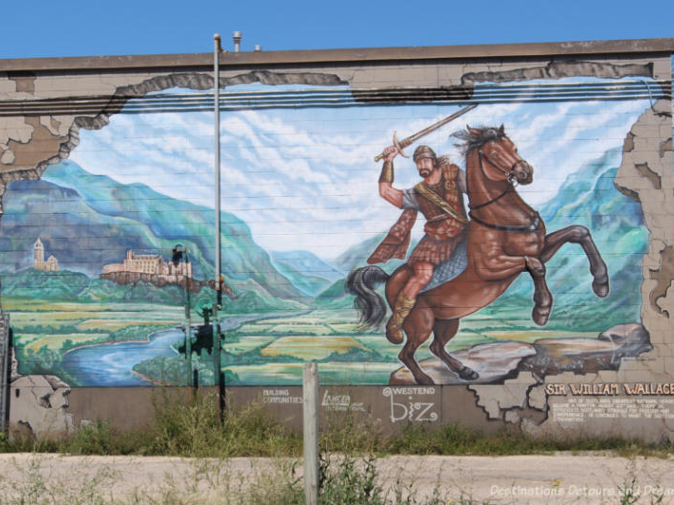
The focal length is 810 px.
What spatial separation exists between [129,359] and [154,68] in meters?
5.08

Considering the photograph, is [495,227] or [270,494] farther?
[495,227]

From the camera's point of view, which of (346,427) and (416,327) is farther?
(416,327)

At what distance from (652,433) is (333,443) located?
7358mm

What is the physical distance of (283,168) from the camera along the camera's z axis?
554 inches

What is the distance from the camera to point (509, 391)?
1358 centimetres

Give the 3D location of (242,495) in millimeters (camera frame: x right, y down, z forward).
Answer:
(-930, 2380, 7972)

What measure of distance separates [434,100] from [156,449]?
7.43m

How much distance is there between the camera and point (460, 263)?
45.0 ft

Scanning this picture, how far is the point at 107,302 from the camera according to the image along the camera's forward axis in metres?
14.0

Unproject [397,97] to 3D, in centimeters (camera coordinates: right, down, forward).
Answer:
(105, -268, 1405)

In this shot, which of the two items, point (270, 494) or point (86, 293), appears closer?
point (270, 494)

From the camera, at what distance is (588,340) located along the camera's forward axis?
13628mm

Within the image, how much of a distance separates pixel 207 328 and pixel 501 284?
5.05 m

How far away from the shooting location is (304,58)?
1403 centimetres

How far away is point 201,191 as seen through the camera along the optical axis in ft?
46.1

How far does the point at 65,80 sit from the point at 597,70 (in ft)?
30.3

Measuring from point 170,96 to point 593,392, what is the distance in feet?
28.9

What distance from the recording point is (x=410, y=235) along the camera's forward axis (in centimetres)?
1379

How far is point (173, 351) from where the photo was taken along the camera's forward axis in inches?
547

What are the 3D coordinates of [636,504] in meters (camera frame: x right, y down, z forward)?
(3.39, 2.85, 9.23)
